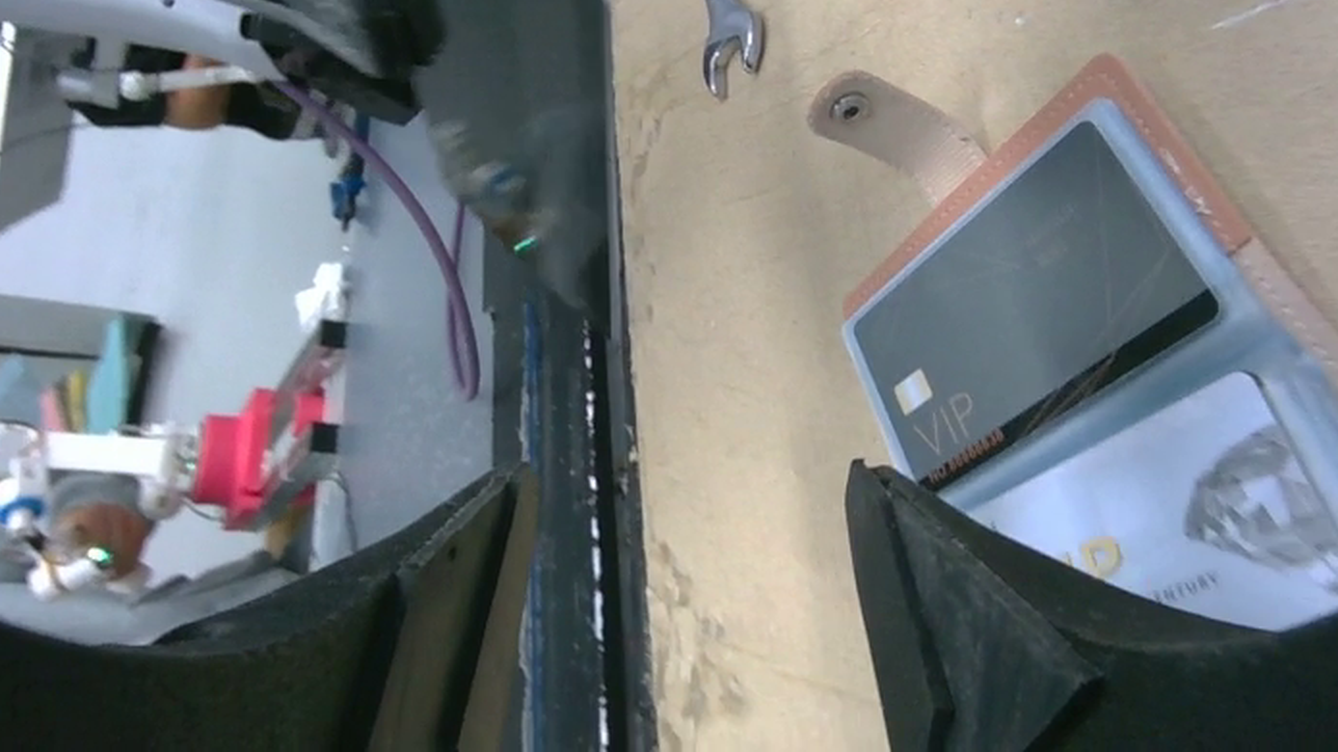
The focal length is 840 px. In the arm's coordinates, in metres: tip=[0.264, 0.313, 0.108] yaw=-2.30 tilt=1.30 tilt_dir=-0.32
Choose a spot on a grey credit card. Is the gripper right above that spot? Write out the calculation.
Grey credit card: at (1053, 290)
Where the gripper would land: (991, 468)
Gap right in the picture ≈ 0.021 m
Gap up in the picture ≈ 0.038 m
Picture right, in the arm's axes = (cos(yaw), sin(yaw)) = (cos(-2.30), sin(-2.30)) = (-0.666, -0.746)
Picture up, in the arm's axes = (-sin(yaw), cos(yaw)) = (0.746, -0.666)
Move = gap right × picture right + gap up × picture up = 0.021 × (-0.666, -0.746) + 0.038 × (0.746, -0.666) = (0.014, -0.041) m
New position = tip + move = (0.264, 0.313) + (0.014, -0.041) = (0.278, 0.272) m
Length of the move = √(0.014² + (-0.041)²) = 0.043 m
Lined up (within 0.02 m)? 0.043 ≥ 0.02, so no
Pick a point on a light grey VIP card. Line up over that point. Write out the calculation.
Light grey VIP card: at (1184, 511)
Where the gripper would land: (991, 468)
Gap right in the picture ≈ 0.045 m
Gap up in the picture ≈ -0.012 m
Picture right, in the arm's axes = (cos(yaw), sin(yaw)) = (cos(-2.30), sin(-2.30)) = (-0.666, -0.746)
Picture up, in the arm's axes = (-sin(yaw), cos(yaw)) = (0.746, -0.666)
Move = gap right × picture right + gap up × picture up = 0.045 × (-0.666, -0.746) + (-0.012) × (0.746, -0.666) = (-0.039, -0.026) m
New position = tip + move = (0.264, 0.313) + (-0.039, -0.026) = (0.225, 0.287) m
Length of the move = √((-0.039)² + (-0.026)²) = 0.047 m
Lined up before the move (within 0.02 m)? 0.047 ≥ 0.02, so no
